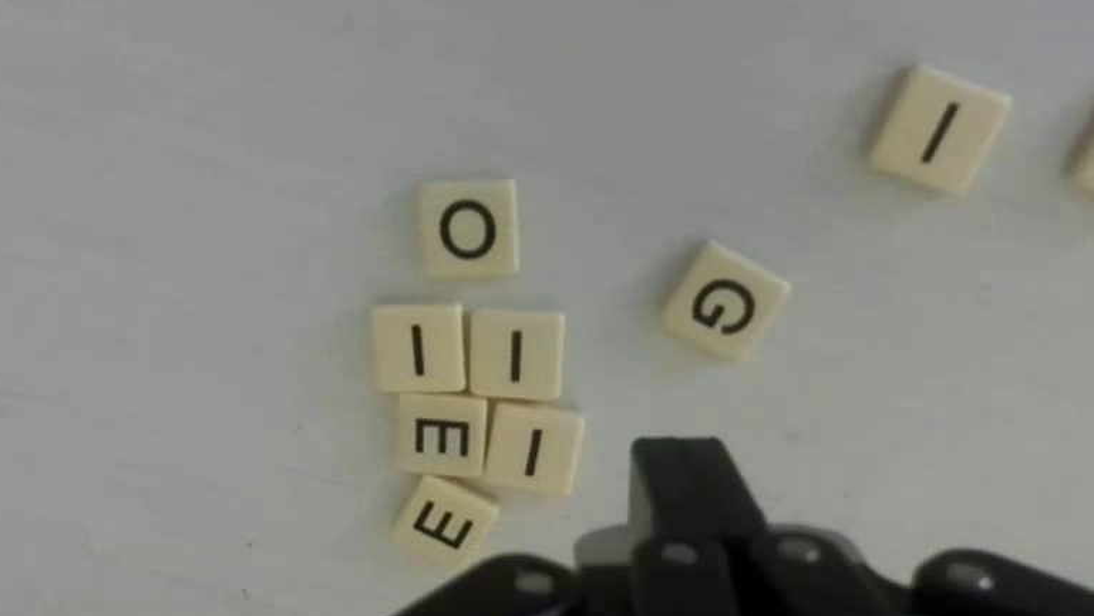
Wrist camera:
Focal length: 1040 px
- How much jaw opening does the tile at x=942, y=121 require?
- ~0.8 in.
